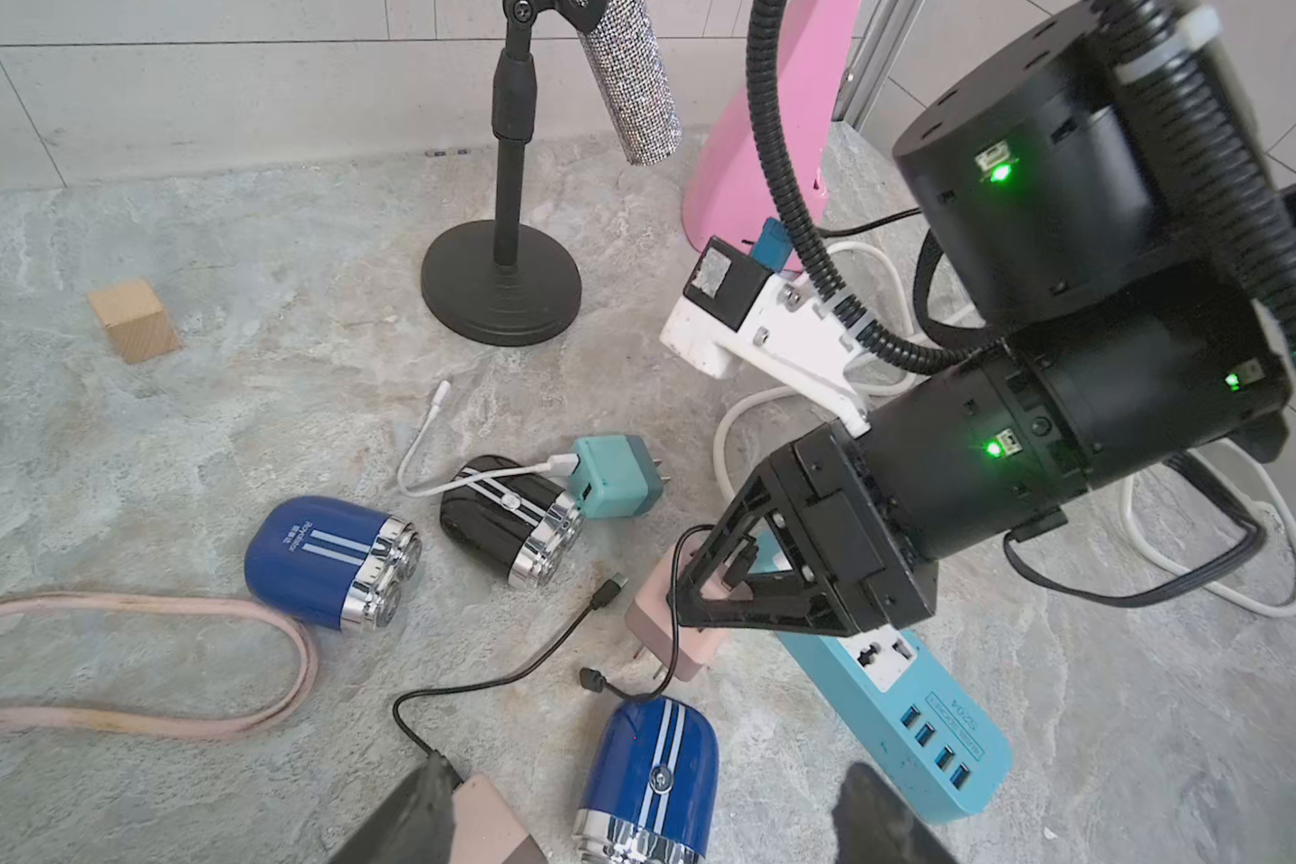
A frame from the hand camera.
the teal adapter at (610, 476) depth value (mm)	343
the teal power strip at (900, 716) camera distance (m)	0.31
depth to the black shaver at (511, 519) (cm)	32
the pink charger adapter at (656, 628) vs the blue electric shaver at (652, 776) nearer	blue electric shaver
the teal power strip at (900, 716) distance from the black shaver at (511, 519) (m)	0.22
